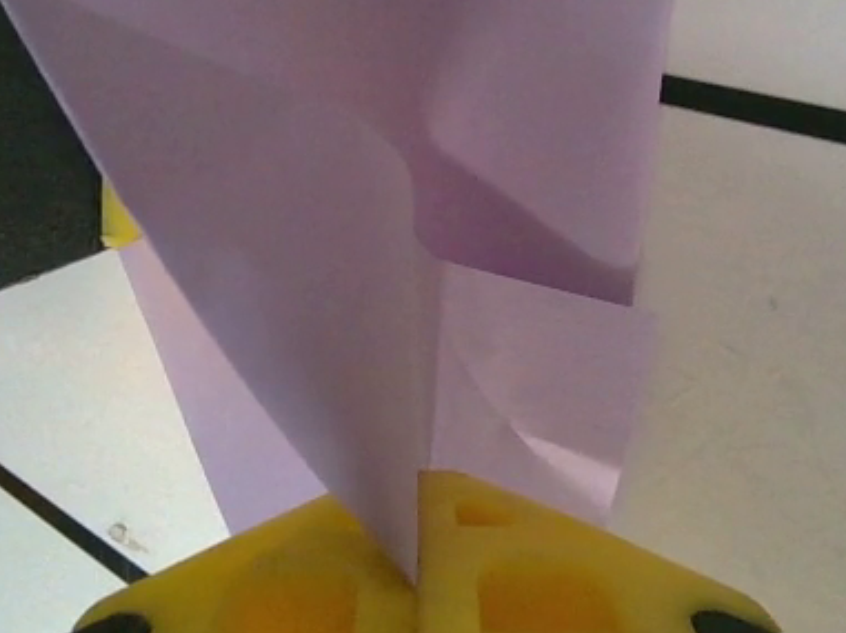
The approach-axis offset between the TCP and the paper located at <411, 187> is 5.3 cm.
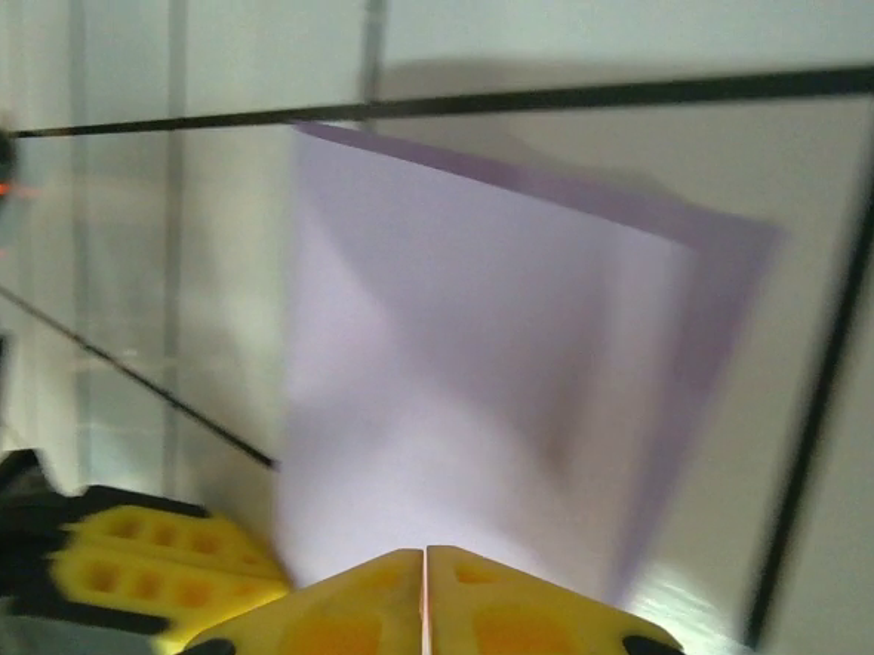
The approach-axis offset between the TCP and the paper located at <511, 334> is 3.6 cm.
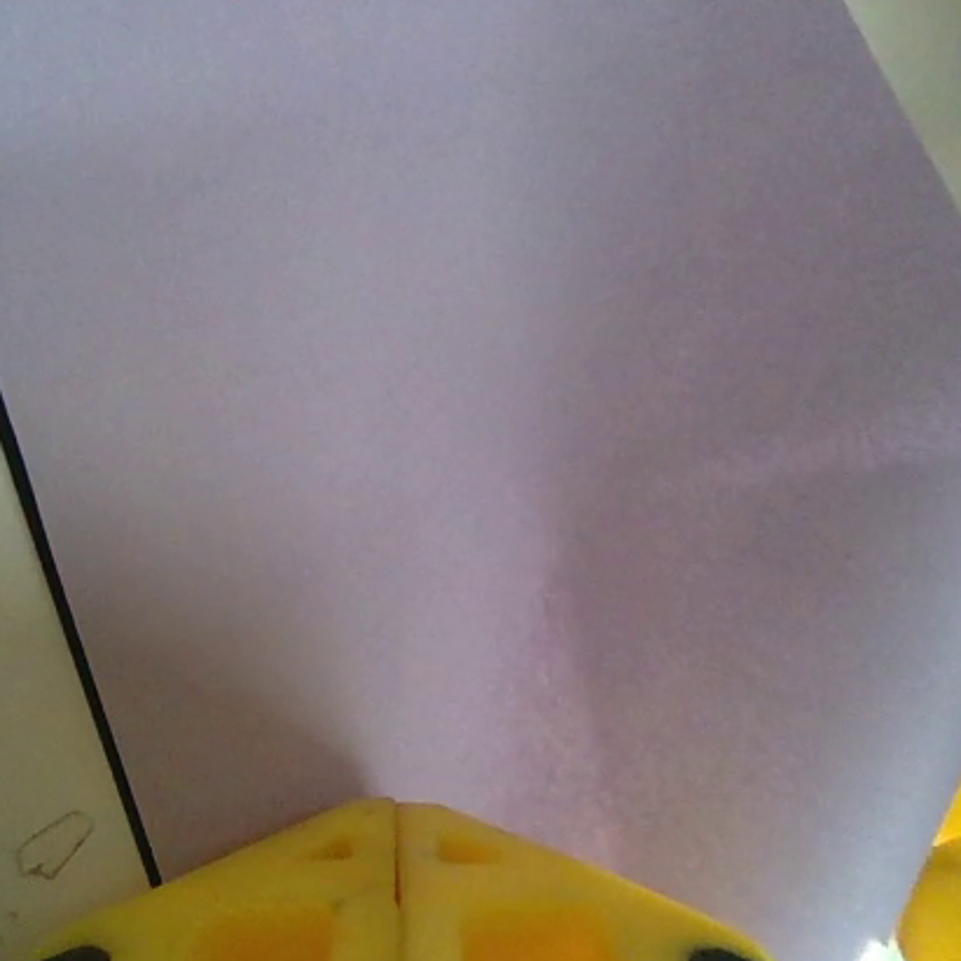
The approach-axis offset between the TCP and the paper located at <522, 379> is 3.3 cm.
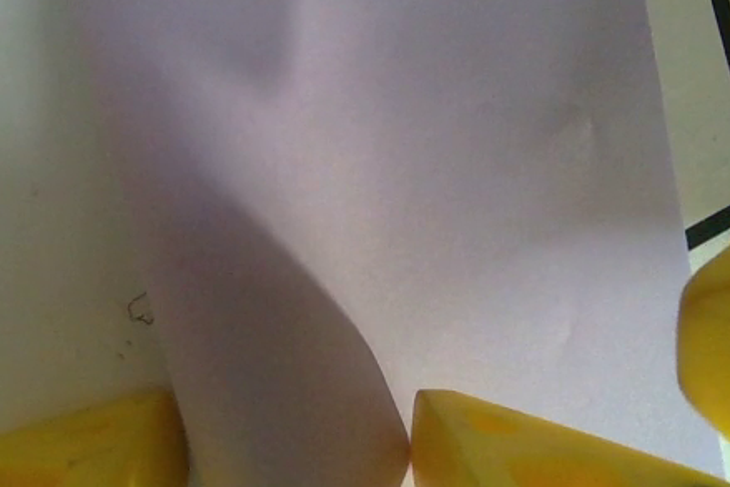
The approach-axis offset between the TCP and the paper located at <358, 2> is 2.8 cm.
